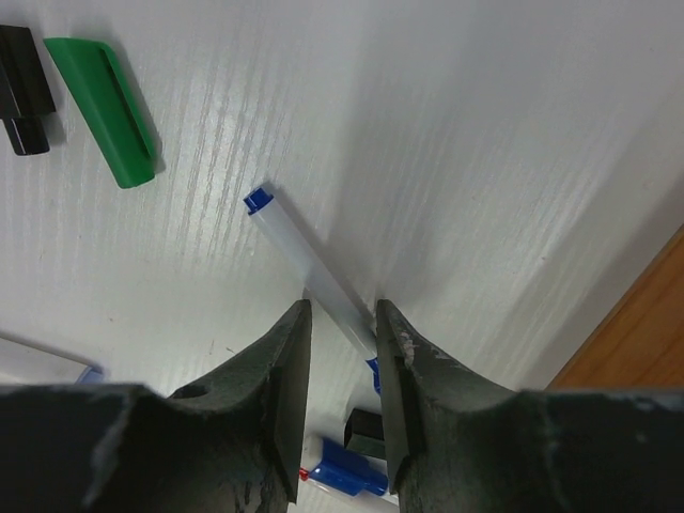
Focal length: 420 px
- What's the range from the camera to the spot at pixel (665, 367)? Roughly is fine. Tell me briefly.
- It's 12 centimetres away.
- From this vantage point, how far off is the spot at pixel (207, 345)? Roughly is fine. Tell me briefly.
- I'd estimate 16 centimetres.
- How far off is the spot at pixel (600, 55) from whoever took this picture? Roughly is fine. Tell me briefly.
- I'd estimate 11 centimetres.
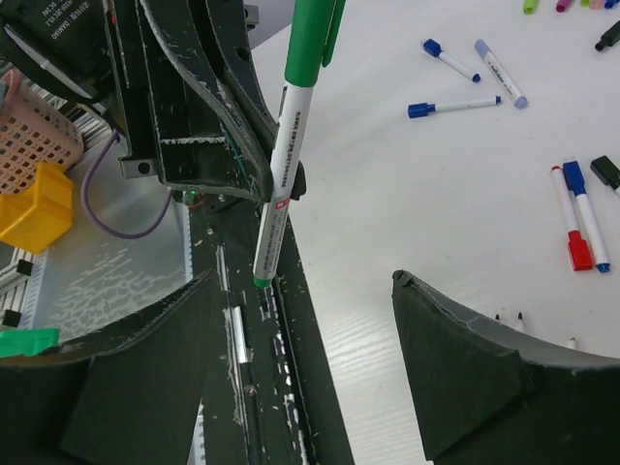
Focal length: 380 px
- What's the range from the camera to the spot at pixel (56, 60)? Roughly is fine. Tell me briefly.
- It's 23 centimetres away.
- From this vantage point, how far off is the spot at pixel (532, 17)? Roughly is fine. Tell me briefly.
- I'd estimate 46 centimetres.
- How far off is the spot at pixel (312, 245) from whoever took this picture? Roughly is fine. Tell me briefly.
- I'd estimate 45 centimetres.
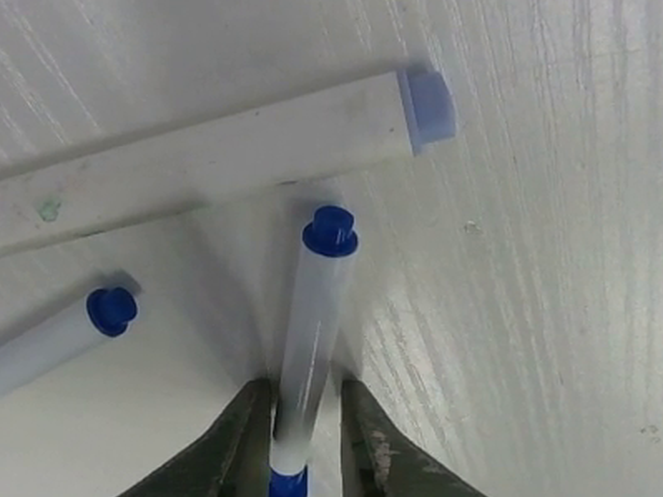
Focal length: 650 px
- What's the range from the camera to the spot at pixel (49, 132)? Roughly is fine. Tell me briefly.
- It's 10 centimetres away.
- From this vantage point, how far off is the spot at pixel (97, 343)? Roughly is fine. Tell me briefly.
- I'd estimate 12 centimetres.
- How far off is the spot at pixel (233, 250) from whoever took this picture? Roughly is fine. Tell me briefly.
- I'd estimate 12 centimetres.
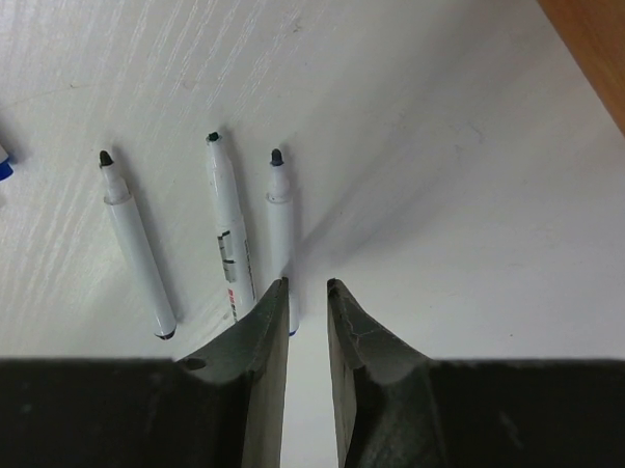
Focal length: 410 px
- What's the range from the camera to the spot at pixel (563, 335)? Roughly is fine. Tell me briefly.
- It's 20 centimetres away.
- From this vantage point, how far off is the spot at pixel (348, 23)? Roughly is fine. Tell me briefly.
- I'd estimate 10 centimetres.
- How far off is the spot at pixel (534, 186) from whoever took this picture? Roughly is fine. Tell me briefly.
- I'd estimate 14 centimetres.
